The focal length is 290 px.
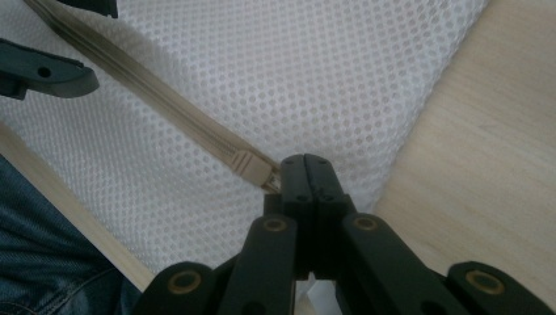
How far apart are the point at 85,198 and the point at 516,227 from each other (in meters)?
0.187

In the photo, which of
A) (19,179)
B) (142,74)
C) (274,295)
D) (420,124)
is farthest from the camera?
(19,179)

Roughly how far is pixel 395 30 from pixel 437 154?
0.052 metres

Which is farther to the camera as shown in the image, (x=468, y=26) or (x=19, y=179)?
(x=19, y=179)

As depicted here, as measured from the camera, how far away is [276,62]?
0.415ft

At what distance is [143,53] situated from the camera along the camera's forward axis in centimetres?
14.1

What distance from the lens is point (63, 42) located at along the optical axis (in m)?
0.160

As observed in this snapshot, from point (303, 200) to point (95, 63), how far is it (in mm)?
142

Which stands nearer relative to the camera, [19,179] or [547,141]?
[547,141]

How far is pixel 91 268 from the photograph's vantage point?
231mm

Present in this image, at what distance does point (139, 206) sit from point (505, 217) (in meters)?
0.151

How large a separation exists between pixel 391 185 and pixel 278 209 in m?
0.058

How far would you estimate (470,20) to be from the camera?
10.8 centimetres

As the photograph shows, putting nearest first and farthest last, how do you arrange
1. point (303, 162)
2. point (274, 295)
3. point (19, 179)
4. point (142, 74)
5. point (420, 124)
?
point (274, 295)
point (303, 162)
point (420, 124)
point (142, 74)
point (19, 179)

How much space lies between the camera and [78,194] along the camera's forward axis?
0.470 feet

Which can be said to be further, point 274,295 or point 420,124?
point 420,124

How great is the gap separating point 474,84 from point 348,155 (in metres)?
0.055

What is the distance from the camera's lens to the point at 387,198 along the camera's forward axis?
0.114 meters

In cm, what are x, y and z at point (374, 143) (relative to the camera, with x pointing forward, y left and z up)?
(11.1, -3.8, 0.5)

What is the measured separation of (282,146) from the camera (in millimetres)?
117

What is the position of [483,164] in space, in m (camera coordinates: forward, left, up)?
(0.107, -0.078, -0.003)

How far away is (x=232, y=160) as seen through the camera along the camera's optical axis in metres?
0.123

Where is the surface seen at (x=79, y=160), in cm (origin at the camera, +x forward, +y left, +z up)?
(14.6, 10.2, -0.2)
